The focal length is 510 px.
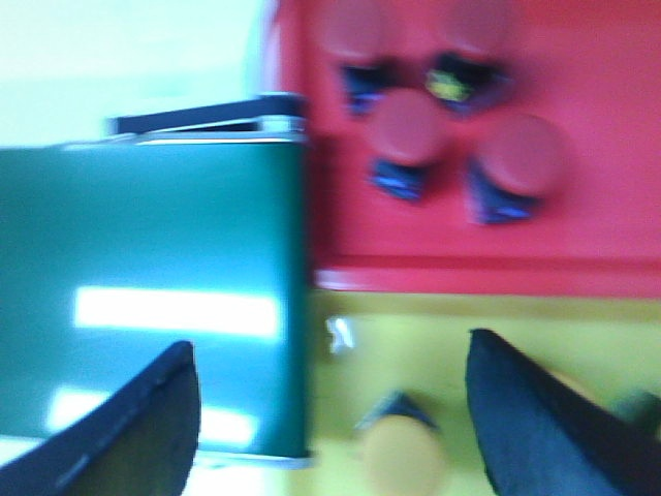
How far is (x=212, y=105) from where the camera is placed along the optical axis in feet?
0.891

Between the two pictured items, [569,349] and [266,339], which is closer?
[266,339]

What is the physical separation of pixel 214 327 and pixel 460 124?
194 mm

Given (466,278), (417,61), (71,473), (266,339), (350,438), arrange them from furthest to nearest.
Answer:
(417,61), (350,438), (466,278), (266,339), (71,473)

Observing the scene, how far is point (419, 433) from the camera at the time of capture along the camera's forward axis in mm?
220

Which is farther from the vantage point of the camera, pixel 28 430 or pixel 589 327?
pixel 589 327

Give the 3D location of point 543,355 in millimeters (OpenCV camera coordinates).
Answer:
(124, 69, 293)

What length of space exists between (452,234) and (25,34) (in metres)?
0.325

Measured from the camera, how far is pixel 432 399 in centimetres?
29.5

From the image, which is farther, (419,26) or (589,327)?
(419,26)

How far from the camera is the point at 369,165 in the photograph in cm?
32.0

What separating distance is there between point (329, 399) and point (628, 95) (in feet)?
0.843

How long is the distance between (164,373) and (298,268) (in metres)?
0.151

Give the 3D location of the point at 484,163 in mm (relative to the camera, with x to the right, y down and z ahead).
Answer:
(75, -34, 241)

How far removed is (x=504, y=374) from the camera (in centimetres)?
9.4

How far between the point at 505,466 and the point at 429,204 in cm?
22.8

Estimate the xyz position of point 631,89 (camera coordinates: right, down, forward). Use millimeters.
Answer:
(186, -89, 313)

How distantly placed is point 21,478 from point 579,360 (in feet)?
0.962

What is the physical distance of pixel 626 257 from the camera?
0.297 metres

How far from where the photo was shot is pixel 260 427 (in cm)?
23.4

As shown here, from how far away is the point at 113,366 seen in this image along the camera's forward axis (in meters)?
0.244

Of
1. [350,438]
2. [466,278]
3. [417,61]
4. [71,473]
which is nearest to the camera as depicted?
[71,473]

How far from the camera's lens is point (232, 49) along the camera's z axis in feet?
1.129
